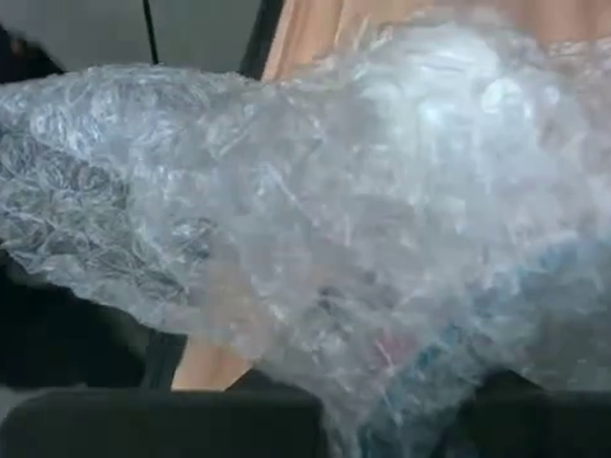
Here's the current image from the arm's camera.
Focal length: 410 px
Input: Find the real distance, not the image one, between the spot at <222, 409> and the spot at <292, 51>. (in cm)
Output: 40.4 centimeters
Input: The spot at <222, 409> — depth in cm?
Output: 3.4 centimeters
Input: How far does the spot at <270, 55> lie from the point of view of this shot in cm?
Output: 39.1 centimeters
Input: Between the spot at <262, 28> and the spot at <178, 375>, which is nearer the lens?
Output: the spot at <178, 375>
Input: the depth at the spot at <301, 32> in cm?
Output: 40.2 centimeters
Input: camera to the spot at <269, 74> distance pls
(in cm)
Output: 38.4 centimeters
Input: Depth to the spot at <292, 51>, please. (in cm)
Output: 39.4 centimeters
